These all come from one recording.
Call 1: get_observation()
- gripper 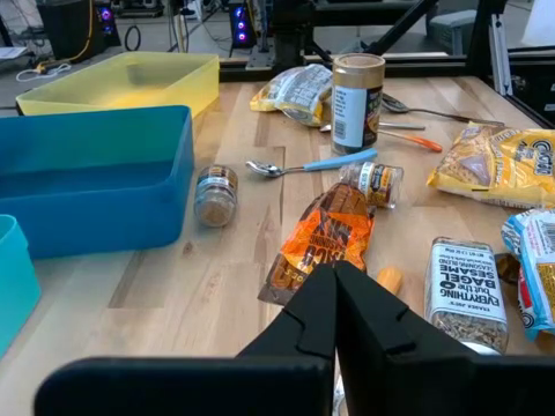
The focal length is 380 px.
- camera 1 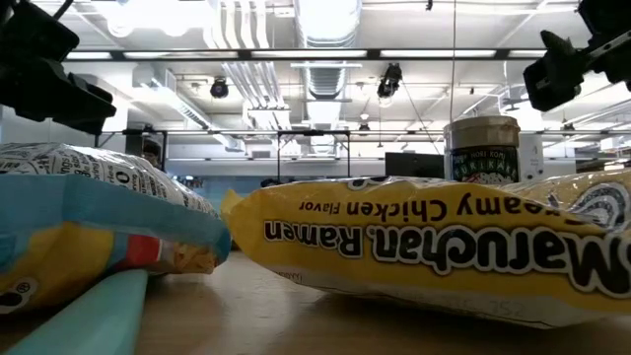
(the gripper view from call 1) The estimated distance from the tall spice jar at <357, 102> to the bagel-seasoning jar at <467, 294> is 26.4 cm.
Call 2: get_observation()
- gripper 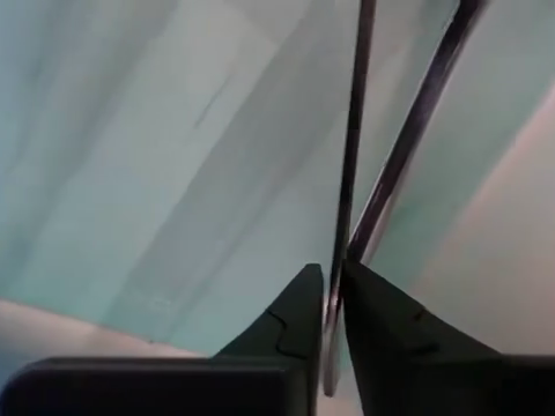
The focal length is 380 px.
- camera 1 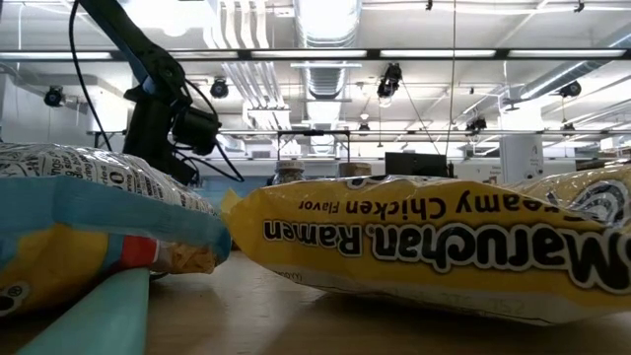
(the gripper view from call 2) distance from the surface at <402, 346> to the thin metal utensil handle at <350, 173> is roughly 5.2 cm
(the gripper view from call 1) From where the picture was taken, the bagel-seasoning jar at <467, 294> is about 22.7 cm away.
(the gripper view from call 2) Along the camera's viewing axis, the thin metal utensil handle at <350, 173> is 10.0 cm out.
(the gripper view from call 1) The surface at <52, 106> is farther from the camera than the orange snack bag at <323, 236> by 16.1 cm.
